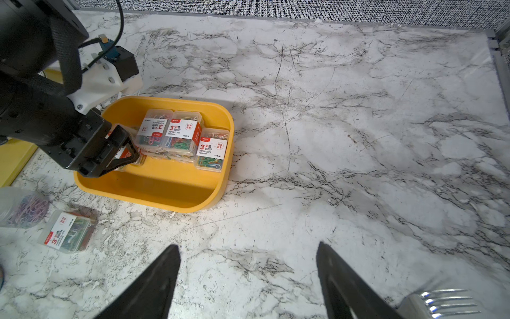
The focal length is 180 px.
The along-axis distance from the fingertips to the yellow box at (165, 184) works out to 19.9 cm.
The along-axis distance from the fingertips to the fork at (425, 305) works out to 5.9 cm.
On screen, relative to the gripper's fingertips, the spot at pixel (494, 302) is lower.
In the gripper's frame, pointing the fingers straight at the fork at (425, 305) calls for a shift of 21.7 cm right and 16.4 cm down.
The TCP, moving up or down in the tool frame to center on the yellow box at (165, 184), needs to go 9.8 cm down.
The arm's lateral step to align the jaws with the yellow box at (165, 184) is 15.0 cm left.
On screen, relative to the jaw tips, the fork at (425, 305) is lower.
